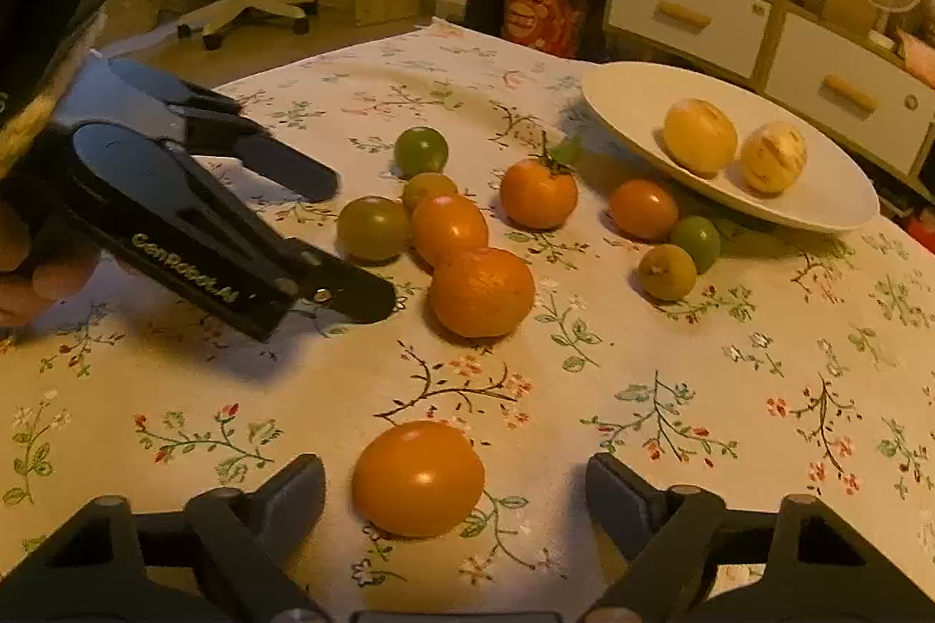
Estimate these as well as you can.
Horizontal move in the image needed to bring the green fruit @ (696, 235) to the floral cloth @ (848, 371): right.
To be horizontally centred in the photo, the white plate @ (832, 196) would need to move left.
From the camera's view, relative to the green fruit @ (696, 235), the orange round fruit @ (416, 482) is on the left.
Toward the orange round fruit @ (416, 482), the floral cloth @ (848, 371) must move in the image in this vertical direction: down.
Relative to the orange round fruit @ (416, 482), the green fruit @ (696, 235) in camera depth is farther.
Sliding the green fruit @ (696, 235) over to the orange round fruit @ (416, 482) would move it in the image in this vertical direction: down.
